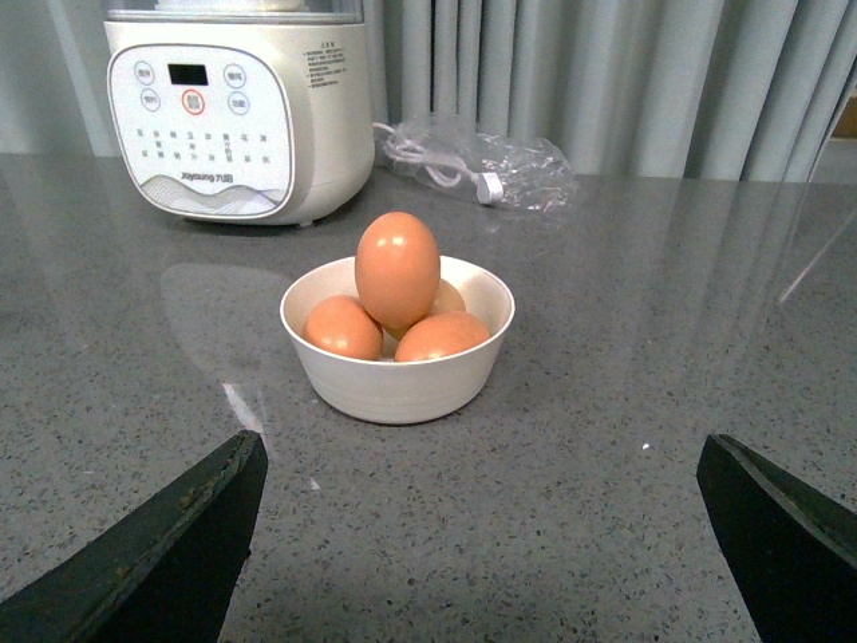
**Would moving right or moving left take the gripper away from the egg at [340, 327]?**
Right.

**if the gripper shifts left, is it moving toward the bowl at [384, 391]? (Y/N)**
Y.

